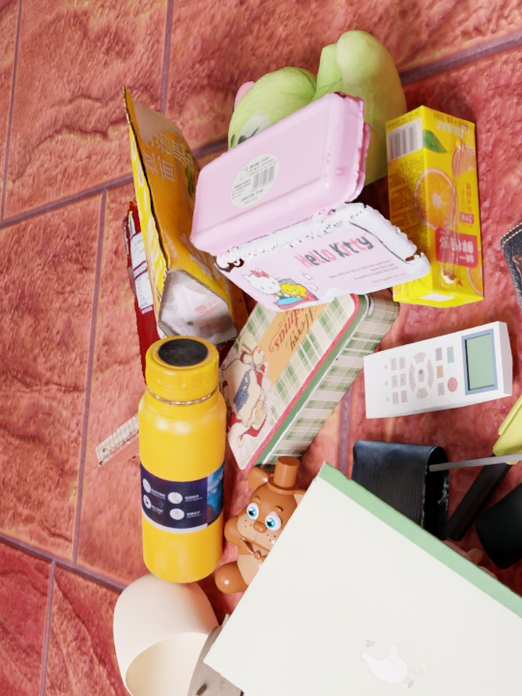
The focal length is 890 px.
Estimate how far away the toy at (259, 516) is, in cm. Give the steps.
Opposite edges: (290, 456), (222, 592)
Real size: about 12.7 cm
Size in pixels = sqrt((290 - 222)^2 + (592 - 456)^2) = 152 px
Depth = focal length * real size / size in pixels = 890 * 12.7 / 152 = 74.4 cm
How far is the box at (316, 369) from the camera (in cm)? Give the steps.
Opposite edges: (364, 295), (243, 470)
Real size: about 18.3 cm
Size in pixels = sqrt((364 - 243)^2 + (470 - 295)^2) = 213 px
Depth = focal length * real size / size in pixels = 890 * 18.3 / 213 = 76.5 cm
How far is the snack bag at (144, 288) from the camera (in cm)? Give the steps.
Opposite edges: (124, 217), (144, 368)
Real size: about 15.9 cm
Size in pixels = sqrt((144 - 124)^2 + (368 - 217)^2) = 152 px
Depth = focal length * real size / size in pixels = 890 * 15.9 / 152 = 93.1 cm
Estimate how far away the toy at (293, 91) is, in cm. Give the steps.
Opposite edges: (234, 97), (386, 139)
Real size: about 12.9 cm
Size in pixels = sqrt((386 - 234)^2 + (139 - 97)^2) = 158 px
Depth = focal length * real size / size in pixels = 890 * 12.9 / 158 = 72.7 cm
